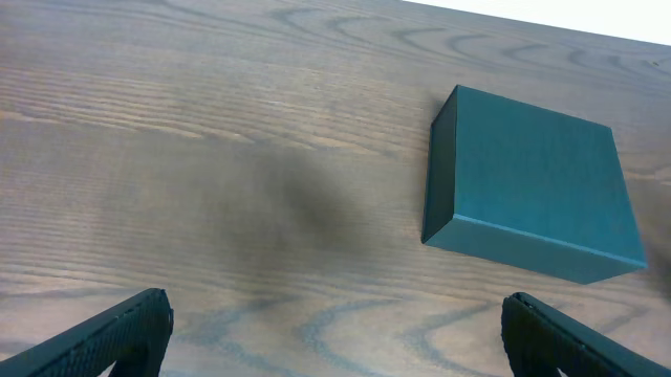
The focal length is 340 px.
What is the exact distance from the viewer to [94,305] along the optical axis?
1.021 ft

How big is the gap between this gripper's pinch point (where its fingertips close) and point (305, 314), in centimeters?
26.0

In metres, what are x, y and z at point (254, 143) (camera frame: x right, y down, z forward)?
(-0.104, -0.056, 0.422)

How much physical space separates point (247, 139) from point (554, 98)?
492mm

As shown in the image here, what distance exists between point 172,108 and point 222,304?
0.834 ft

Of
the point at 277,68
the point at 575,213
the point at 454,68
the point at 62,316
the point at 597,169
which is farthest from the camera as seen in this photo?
the point at 454,68

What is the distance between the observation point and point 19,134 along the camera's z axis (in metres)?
0.38

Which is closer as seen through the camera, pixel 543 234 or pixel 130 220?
pixel 543 234

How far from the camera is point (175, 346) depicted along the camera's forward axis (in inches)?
12.06

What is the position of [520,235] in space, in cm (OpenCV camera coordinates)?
(17.7, 4.4, 32.8)

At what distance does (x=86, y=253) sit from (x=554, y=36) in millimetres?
807

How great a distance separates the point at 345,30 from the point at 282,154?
0.861ft

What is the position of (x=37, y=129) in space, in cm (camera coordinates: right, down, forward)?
(-34.4, -6.8, 38.4)

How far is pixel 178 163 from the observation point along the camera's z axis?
1.287ft

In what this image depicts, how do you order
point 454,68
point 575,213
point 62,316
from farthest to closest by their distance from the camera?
1. point 454,68
2. point 575,213
3. point 62,316

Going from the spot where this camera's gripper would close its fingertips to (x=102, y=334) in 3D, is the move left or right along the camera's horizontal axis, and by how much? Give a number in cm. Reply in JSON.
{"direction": "left", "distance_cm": 4.7}

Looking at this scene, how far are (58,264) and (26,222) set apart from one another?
5.9cm

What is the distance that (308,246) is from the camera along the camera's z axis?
37.0cm

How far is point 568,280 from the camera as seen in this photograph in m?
0.40

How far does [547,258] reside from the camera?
35.8 cm

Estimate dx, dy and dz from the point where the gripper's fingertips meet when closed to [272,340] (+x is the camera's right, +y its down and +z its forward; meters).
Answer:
(-0.062, 0.110, 0.226)

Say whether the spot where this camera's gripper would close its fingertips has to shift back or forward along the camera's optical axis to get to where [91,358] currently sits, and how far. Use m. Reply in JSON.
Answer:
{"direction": "back", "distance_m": 0.029}

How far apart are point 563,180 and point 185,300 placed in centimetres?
40.9

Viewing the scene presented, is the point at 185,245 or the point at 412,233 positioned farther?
the point at 412,233

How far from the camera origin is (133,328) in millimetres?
79

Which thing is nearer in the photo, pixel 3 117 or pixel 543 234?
pixel 543 234

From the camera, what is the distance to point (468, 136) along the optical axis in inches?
14.63
